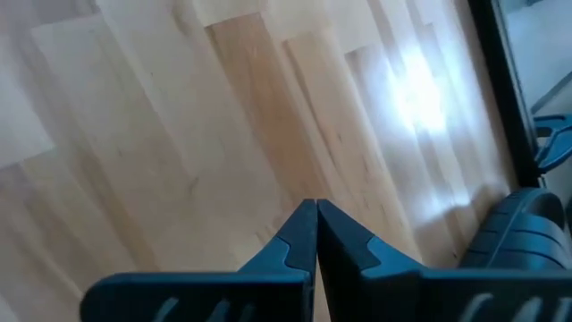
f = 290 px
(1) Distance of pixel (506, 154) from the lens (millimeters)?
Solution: 327
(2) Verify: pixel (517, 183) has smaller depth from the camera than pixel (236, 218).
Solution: Nope
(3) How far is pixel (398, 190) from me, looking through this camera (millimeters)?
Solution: 236
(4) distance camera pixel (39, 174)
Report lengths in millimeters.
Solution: 124
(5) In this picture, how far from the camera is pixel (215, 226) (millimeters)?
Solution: 161
